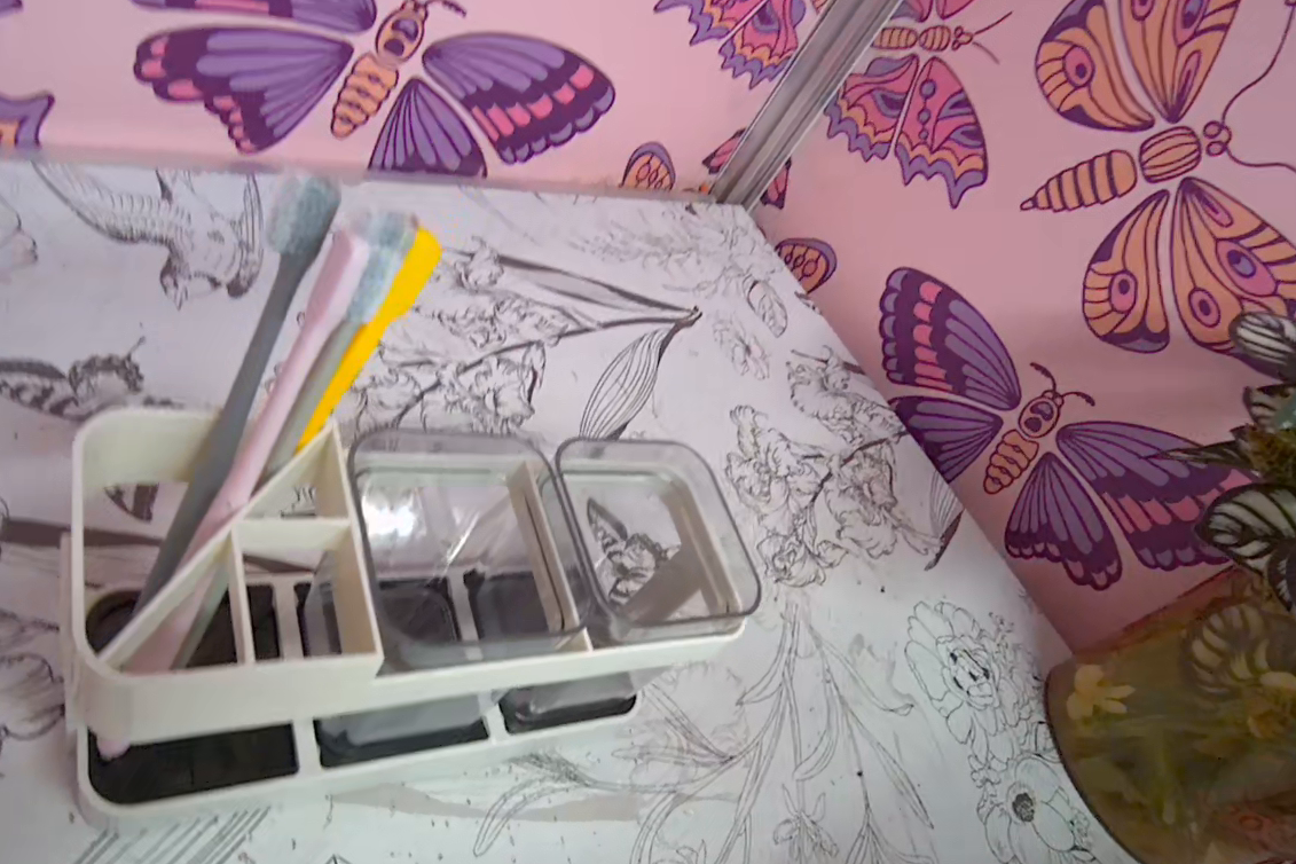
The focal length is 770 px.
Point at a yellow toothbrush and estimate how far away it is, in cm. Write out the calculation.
Location: (426, 253)
Opposite edges: (316, 437), (433, 236)
Apparent span = √((433 − 316)² + (437 − 236)²) = 233 px
True span ≈ 6.5 cm
Depth = focal length × true span / apparent span = 770 × 6.5 / 233 = 21.5 cm
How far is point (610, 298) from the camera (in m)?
0.558
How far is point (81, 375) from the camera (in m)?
0.338
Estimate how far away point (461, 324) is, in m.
0.470
